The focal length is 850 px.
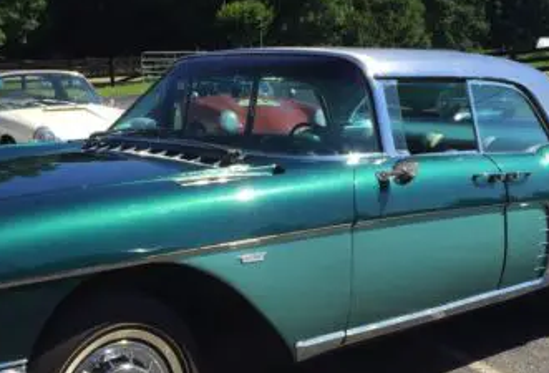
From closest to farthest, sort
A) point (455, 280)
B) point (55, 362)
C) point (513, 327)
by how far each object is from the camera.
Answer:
point (55, 362), point (455, 280), point (513, 327)

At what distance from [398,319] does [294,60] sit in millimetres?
1298

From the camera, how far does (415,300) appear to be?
372 cm

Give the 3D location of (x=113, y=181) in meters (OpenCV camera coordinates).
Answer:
(-0.62, -0.02, 3.20)

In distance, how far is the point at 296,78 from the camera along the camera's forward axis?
13.1 feet

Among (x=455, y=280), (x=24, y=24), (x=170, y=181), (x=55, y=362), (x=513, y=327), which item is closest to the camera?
(x=55, y=362)

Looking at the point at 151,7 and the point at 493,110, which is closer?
the point at 493,110

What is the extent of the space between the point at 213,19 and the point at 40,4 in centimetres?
1184

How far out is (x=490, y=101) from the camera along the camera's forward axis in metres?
4.44

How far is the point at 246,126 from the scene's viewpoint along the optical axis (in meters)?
3.93

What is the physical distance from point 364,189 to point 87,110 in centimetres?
626

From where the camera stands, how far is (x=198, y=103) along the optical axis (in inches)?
167

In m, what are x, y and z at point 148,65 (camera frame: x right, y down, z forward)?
(-6.07, -5.83, 40.21)

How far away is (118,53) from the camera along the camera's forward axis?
58020 millimetres

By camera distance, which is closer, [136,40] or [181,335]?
[181,335]

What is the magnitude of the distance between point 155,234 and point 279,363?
81 cm

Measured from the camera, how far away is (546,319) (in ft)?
17.2

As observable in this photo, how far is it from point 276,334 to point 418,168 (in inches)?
40.9

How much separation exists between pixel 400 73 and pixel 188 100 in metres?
1.09

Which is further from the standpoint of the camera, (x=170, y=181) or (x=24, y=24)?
(x=24, y=24)

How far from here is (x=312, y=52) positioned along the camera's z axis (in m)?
4.03

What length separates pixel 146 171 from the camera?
3436mm

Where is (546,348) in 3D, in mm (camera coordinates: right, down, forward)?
(1476, 884, 4753)
